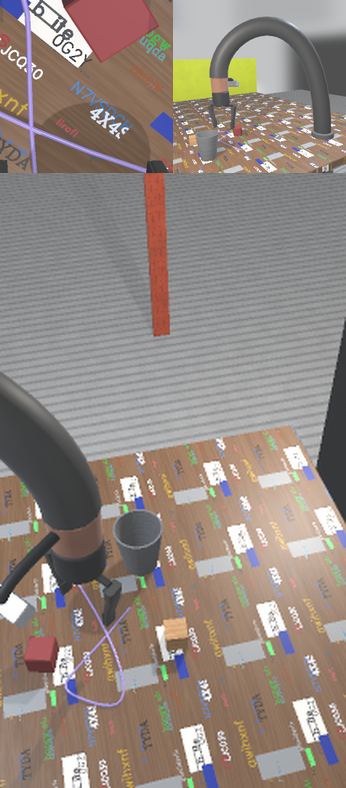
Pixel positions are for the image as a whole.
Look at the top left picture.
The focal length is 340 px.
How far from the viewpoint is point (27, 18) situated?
0.201 m

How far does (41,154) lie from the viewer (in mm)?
240

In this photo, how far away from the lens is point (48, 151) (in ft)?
0.785

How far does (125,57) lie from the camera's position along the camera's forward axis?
220 mm

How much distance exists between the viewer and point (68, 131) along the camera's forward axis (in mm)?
235

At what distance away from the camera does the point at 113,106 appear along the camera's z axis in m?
0.232
